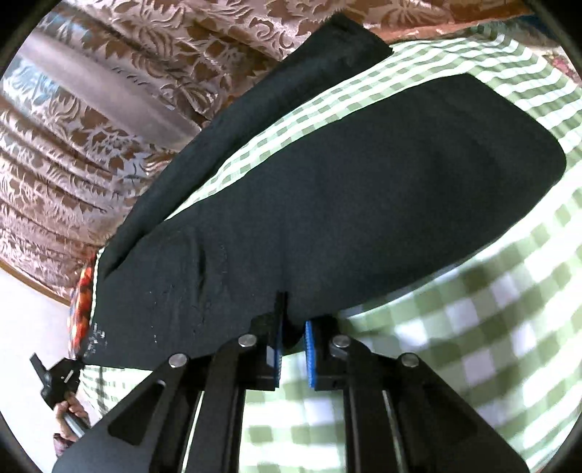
Prompt: Is point <219, 253> or point <458, 239> the nearer one?
Response: point <458, 239>

Prompt: Is point <314, 163> or point <299, 429> the nearer one?
Response: point <299, 429>

Prompt: Is point <221, 107> or point <438, 289> the nearer one?
Response: point <438, 289>

